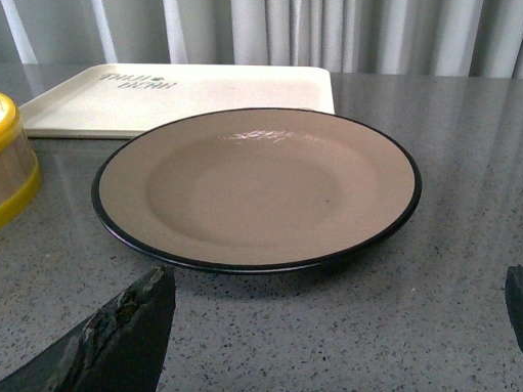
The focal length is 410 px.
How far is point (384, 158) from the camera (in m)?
0.315
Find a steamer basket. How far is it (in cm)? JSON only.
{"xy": [5, 173], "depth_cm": 30.7}
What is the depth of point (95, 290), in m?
0.251
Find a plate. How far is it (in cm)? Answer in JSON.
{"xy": [260, 190], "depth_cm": 32.2}
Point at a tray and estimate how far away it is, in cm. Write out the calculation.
Location: (112, 99)
Edge pixels: (32, 100), (333, 100)
Size in pixels = 333 − 32 = 301 px
True size ≈ 38.7 cm
Depth = focal length × true size / size in pixels = 410 × 38.7 / 301 = 52.7 cm
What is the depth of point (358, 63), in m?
0.696
